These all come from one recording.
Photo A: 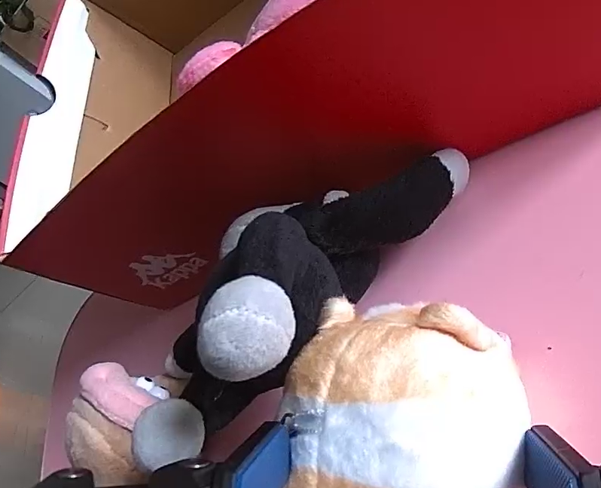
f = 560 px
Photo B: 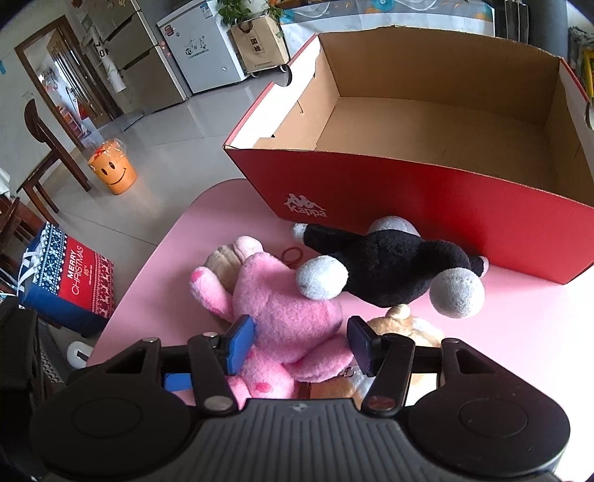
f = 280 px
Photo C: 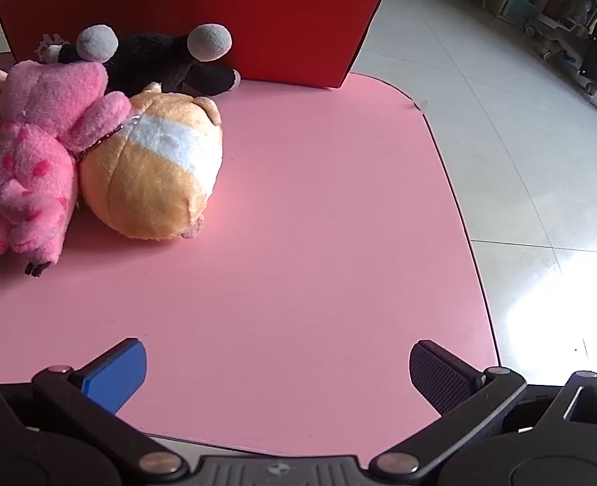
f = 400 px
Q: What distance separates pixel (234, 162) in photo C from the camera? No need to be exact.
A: 28 cm
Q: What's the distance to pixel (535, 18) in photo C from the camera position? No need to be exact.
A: 153 cm
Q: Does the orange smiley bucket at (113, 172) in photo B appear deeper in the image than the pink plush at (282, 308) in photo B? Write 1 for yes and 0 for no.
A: 1
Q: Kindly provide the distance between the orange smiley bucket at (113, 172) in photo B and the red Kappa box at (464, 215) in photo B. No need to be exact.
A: 133 cm
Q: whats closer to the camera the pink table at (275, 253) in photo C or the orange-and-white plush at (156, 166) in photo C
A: the orange-and-white plush
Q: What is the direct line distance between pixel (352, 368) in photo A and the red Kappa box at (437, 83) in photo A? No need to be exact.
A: 11 cm
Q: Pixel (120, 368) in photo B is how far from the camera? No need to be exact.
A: 7 cm
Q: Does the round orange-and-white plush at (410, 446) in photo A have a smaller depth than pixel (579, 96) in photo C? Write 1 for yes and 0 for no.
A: 1
